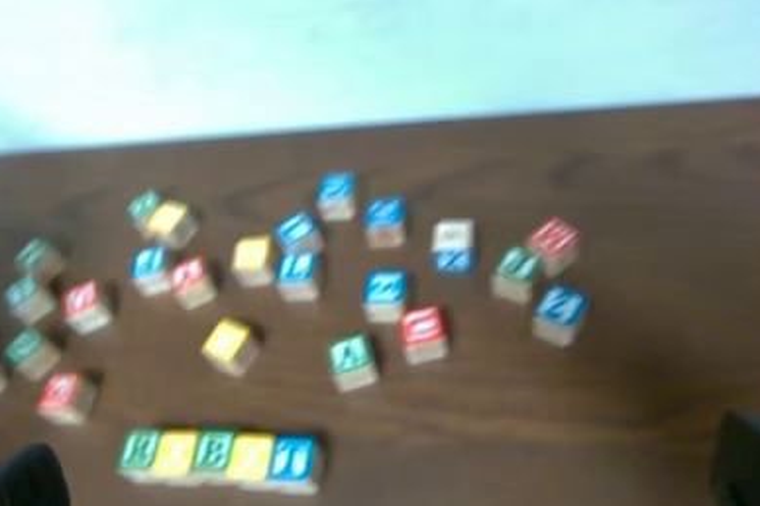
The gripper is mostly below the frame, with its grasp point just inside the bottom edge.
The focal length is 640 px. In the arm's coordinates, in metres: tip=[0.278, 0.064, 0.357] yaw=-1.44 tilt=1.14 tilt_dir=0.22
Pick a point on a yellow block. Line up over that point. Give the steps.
Yellow block: at (254, 444)
Going straight down, the gripper lands: below the picture
Offset right in the picture ≈ -0.152 m
Offset up in the picture ≈ 0.157 m
Picture right, in the arm's axes = (cos(yaw), sin(yaw)) = (cos(-1.44), sin(-1.44)) = (0.130, -0.991)
Picture up, in the arm's axes = (-sin(yaw), cos(yaw)) = (0.991, 0.130)
Move = offset right × picture right + offset up × picture up = -0.152 × (0.130, -0.991) + 0.157 × (0.991, 0.130) = (0.136, 0.171) m
Goal = tip + move = (0.278, 0.064) + (0.136, 0.171) = (0.414, 0.235) m
Distance to move = √(0.136² + 0.171²) = 0.218 m
Already lined up (within 0.02 m)? 0.218 ≥ 0.02, so no
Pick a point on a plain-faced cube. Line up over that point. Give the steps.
Plain-faced cube: at (228, 350)
Going straight down, the gripper lands: below the picture
Offset right in the picture ≈ -0.182 m
Offset up in the picture ≈ 0.237 m
Picture right, in the arm's axes = (cos(yaw), sin(yaw)) = (cos(-1.44), sin(-1.44)) = (0.130, -0.991)
Picture up, in the arm's axes = (-sin(yaw), cos(yaw)) = (0.991, 0.130)
Move = offset right × picture right + offset up × picture up = -0.182 × (0.130, -0.991) + 0.237 × (0.991, 0.130) = (0.211, 0.211) m
Goal = tip + move = (0.278, 0.064) + (0.211, 0.211) = (0.489, 0.275) m
Distance to move = √(0.211² + 0.211²) = 0.298 m
Already lined up (within 0.02 m)? 0.298 ≥ 0.02, so no
